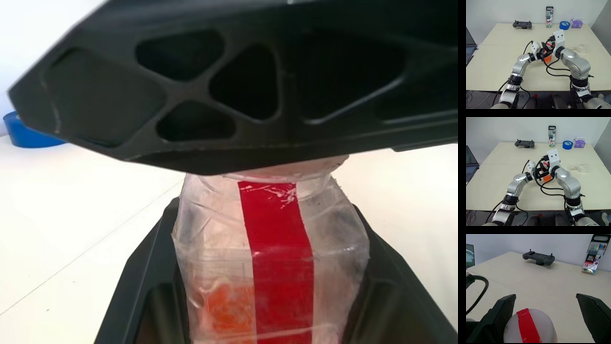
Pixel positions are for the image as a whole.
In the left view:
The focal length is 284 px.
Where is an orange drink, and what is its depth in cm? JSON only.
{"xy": [225, 312], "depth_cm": 6.2}
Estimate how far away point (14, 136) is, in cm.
48.1
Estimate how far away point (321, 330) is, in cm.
6.3
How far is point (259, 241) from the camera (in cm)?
5.8
